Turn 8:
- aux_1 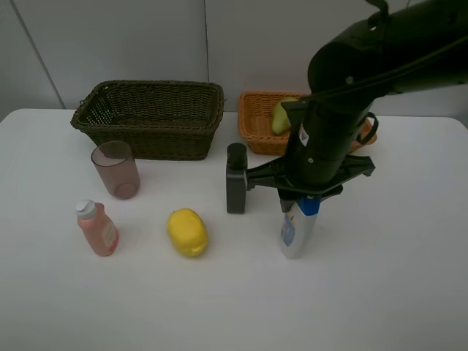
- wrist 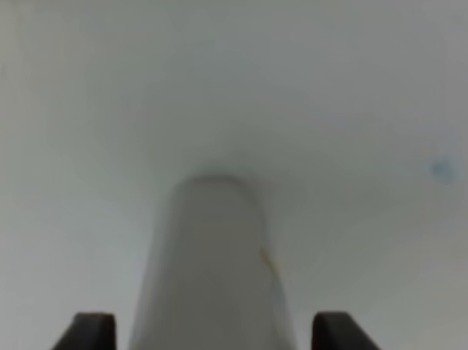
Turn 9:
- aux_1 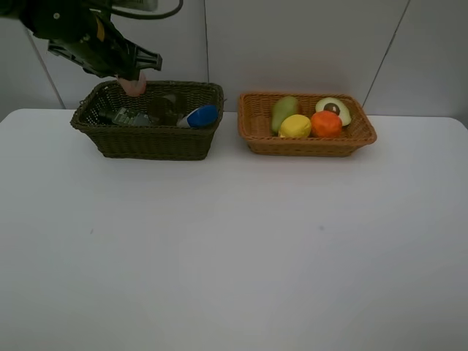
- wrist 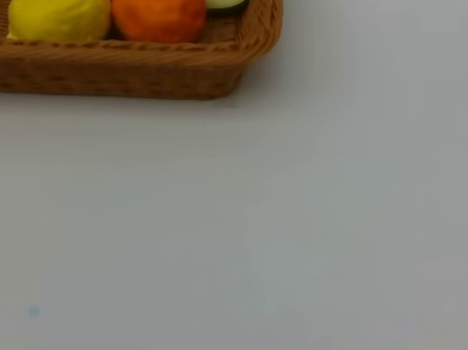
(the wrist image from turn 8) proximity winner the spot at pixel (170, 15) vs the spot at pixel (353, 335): The spot at pixel (353, 335)
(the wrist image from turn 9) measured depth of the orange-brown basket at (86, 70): 522 mm
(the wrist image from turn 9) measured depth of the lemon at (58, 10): 520 mm
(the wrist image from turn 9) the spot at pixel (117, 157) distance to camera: 519 mm
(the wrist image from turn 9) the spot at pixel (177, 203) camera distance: 491 mm
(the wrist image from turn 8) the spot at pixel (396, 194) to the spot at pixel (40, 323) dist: 116 mm
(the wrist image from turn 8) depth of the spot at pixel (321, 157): 217 mm
